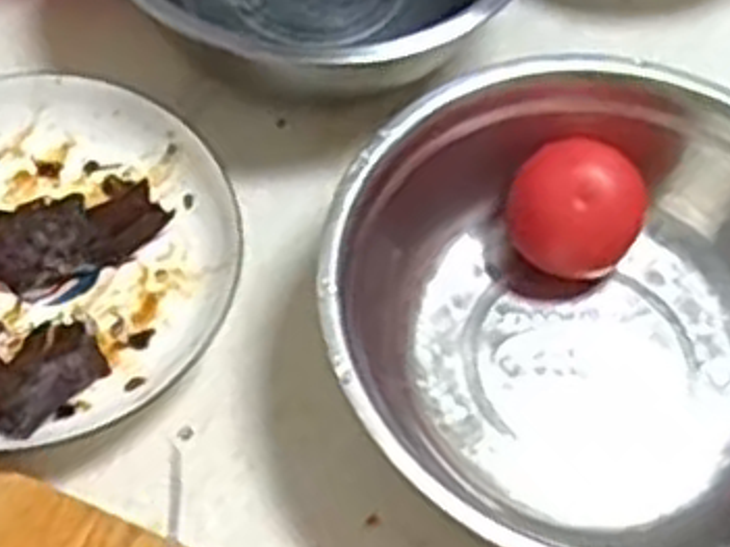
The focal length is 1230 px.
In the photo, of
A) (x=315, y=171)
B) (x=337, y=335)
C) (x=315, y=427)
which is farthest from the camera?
(x=315, y=171)

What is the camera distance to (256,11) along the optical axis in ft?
2.271

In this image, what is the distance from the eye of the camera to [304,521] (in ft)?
1.813

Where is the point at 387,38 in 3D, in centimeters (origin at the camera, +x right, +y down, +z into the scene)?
(1.3, -13.2, 68.0)

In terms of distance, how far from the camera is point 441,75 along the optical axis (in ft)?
2.214

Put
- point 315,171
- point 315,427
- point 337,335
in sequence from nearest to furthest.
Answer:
point 337,335 < point 315,427 < point 315,171

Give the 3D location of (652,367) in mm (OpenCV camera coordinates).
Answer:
(139, 45, 609)

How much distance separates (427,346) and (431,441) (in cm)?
4.9

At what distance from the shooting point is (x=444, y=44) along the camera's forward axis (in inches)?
26.15

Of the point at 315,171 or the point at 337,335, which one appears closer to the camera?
the point at 337,335

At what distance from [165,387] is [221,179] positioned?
0.105m

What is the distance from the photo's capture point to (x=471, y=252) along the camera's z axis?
631 millimetres

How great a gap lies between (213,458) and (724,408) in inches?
9.61

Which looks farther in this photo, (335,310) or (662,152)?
(662,152)

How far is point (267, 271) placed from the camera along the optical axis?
0.598 meters

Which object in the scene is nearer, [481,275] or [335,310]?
[335,310]

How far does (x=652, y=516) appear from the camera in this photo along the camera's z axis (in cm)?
57.2

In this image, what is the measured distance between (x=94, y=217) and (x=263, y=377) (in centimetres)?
11.8

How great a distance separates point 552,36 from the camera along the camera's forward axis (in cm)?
70.6

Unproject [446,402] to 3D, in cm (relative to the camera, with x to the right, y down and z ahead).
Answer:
(3.8, 6.0, 58.2)

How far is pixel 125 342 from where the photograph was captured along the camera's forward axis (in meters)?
0.583

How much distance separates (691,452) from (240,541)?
214 mm

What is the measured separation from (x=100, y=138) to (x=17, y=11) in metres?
0.124
